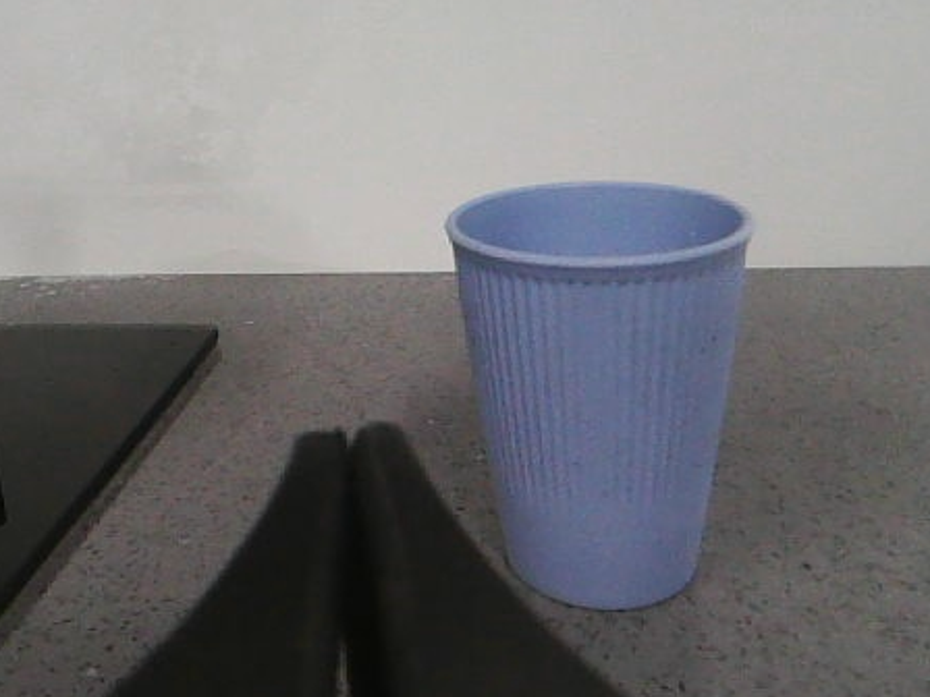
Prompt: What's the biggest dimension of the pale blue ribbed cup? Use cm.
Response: close to 12.5 cm

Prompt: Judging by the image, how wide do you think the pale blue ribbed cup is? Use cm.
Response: 6.5 cm wide.

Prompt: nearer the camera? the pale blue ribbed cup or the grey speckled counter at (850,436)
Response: The pale blue ribbed cup is nearer.

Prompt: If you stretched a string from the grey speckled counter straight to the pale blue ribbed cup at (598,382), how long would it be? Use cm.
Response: ~17.1 cm

